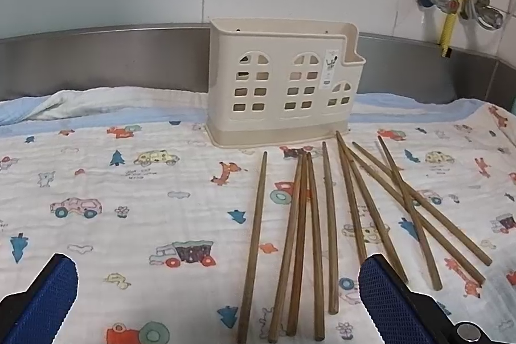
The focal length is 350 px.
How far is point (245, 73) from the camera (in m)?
0.372
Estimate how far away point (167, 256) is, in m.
0.282
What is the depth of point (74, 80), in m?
0.465
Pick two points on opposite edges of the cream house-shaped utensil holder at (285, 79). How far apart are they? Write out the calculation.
Actual span ≈ 15.5 cm
Edges: (285, 144), (287, 20)
Span in pixels = √((287 - 285)² + (144 - 20)²) = 124 px
